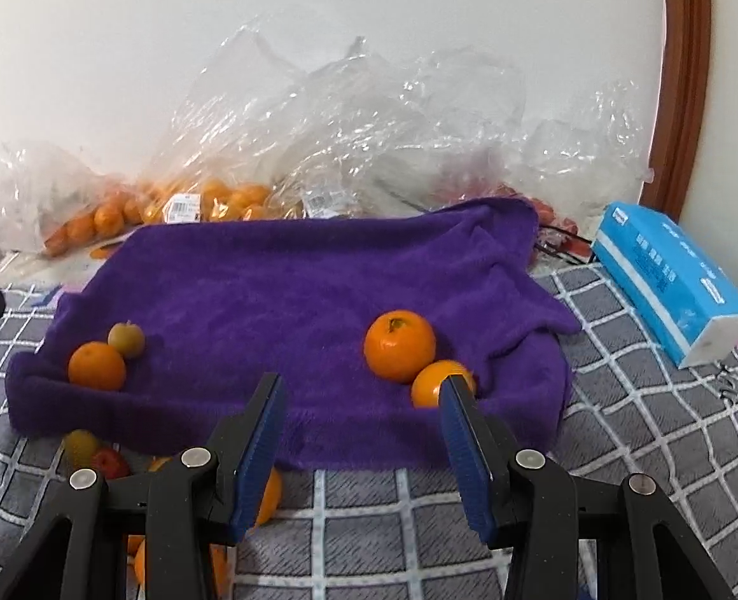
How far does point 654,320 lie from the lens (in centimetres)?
25.0

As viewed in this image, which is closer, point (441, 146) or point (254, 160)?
point (441, 146)

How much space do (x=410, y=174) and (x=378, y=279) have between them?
0.107m

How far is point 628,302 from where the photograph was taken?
0.274m

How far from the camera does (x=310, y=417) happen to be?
17.8 cm

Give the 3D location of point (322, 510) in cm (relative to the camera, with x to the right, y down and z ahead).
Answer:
(-2.2, 10.4, 17.3)

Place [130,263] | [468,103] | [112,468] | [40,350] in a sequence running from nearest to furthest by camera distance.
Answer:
[112,468] → [40,350] → [468,103] → [130,263]

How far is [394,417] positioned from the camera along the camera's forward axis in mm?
179

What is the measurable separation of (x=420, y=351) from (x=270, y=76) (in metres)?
0.316

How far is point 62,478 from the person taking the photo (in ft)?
0.530

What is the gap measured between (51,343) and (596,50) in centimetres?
65.6

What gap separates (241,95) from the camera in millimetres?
359

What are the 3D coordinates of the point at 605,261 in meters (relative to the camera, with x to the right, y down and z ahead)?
(0.219, -0.033, 0.314)

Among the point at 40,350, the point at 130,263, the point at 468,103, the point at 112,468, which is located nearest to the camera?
the point at 112,468

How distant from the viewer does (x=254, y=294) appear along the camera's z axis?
305 mm

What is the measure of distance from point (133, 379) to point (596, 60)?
611mm

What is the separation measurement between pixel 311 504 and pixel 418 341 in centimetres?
10.7

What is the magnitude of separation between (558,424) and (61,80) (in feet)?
2.223

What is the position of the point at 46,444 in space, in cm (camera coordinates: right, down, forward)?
(-20.9, 9.8, 17.8)

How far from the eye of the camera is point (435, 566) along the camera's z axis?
5.78 inches

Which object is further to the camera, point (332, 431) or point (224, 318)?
point (224, 318)

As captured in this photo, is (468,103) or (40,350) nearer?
(40,350)

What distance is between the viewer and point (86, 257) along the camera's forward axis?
0.359m
